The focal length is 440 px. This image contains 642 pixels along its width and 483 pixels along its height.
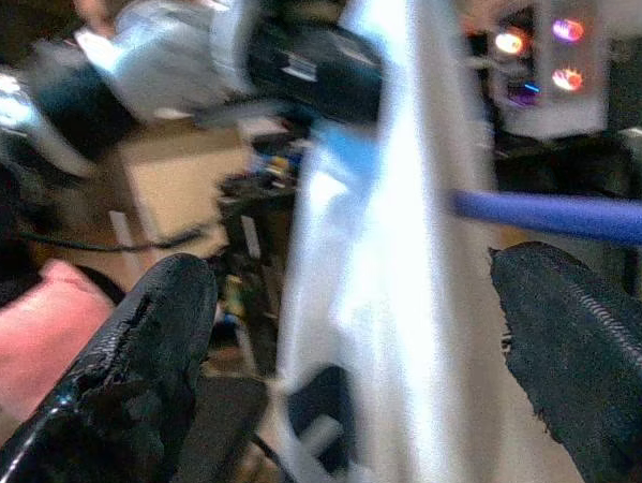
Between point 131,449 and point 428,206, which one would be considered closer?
point 131,449

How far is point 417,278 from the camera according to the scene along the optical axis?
10.2 centimetres

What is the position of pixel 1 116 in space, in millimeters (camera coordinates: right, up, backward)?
(-182, 71, -246)

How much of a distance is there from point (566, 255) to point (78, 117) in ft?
0.84

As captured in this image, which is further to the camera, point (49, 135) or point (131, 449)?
point (49, 135)

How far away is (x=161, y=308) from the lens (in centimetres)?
7.4

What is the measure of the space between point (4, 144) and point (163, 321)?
0.805ft

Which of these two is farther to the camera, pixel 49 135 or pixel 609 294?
pixel 49 135

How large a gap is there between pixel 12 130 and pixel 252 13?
16.3 cm

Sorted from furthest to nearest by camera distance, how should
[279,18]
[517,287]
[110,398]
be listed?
[279,18] > [517,287] > [110,398]

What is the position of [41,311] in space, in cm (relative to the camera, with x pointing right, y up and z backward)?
(-53.5, -13.4, -82.8)

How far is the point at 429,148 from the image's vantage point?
0.353 ft

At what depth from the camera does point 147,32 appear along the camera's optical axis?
0.743 feet

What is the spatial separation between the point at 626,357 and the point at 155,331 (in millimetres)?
71

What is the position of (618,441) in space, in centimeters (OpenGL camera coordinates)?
(4.3, -2.9, -6.1)

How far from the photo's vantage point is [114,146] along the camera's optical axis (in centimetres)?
26.2

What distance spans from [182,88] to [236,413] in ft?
2.61

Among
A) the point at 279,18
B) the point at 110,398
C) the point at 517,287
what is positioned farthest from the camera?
the point at 279,18

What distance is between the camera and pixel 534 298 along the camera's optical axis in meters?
0.08

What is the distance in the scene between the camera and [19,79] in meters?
0.24

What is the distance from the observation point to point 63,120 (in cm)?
24.1

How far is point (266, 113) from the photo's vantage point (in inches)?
7.48

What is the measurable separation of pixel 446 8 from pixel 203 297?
0.350 ft
